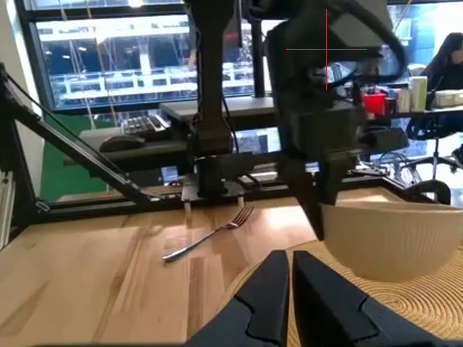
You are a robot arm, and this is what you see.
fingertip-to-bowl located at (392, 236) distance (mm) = 222
